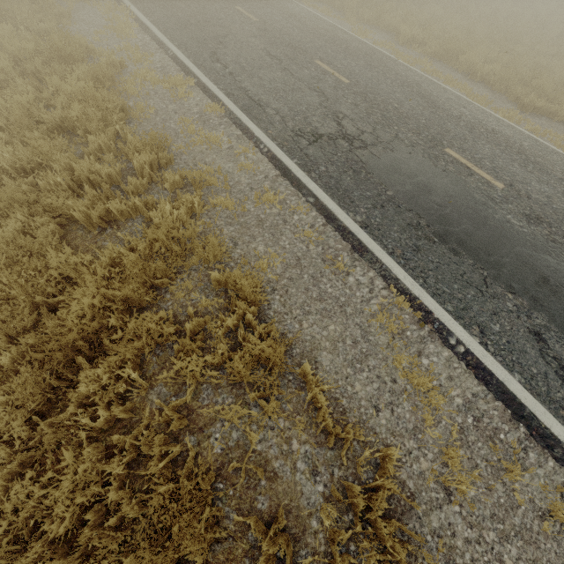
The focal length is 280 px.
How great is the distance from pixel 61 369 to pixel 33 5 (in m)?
10.5

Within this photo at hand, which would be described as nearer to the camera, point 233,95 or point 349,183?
point 349,183

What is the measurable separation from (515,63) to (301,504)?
630 inches

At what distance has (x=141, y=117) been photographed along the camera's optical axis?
20.0ft

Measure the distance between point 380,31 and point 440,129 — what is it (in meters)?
8.89

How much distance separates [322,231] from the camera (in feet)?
15.8

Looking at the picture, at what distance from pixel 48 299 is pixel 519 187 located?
8623mm

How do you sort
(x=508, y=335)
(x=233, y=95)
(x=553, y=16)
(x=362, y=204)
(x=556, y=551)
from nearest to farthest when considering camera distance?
(x=556, y=551), (x=508, y=335), (x=362, y=204), (x=233, y=95), (x=553, y=16)

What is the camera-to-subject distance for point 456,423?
3338 mm

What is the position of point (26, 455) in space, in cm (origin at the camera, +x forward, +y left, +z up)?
(263, 238, -161)

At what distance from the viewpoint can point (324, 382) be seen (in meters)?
3.09

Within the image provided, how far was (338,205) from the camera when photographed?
5.04 metres

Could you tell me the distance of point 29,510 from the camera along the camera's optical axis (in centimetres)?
238

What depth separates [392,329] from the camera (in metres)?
3.88

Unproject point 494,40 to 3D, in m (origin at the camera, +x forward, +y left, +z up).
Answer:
(12.22, -9.22, 10.44)

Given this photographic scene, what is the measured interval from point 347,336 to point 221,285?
1.86m

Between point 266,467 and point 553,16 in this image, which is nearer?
point 266,467

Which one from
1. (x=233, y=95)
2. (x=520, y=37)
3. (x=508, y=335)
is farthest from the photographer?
(x=520, y=37)

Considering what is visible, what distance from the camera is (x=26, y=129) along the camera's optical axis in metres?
5.10

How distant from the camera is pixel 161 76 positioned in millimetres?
7273

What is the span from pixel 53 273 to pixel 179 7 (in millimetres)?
11419

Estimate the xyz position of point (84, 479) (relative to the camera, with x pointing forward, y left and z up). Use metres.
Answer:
(2.48, 1.74, -1.74)

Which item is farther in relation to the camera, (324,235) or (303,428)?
(324,235)
